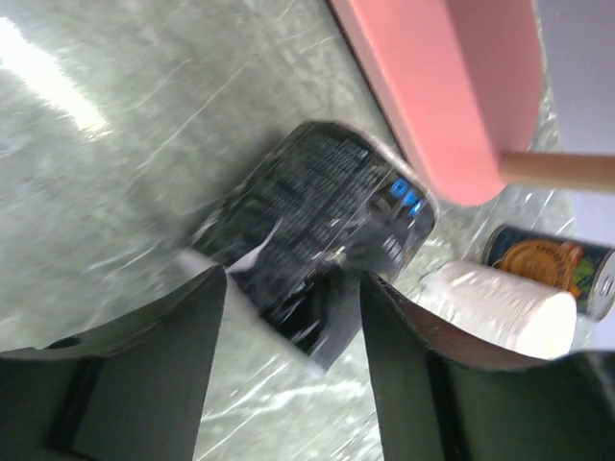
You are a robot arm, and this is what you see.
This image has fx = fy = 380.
Operator: Were the photo reflected across its vertical midline, where would the plain white roll end up, left or right?
(1) right (2) left
Robot: 2
Operator: Would a small pan to the right move the plain white roll closer to the edge of the picture?
(1) yes (2) no
Robot: 2
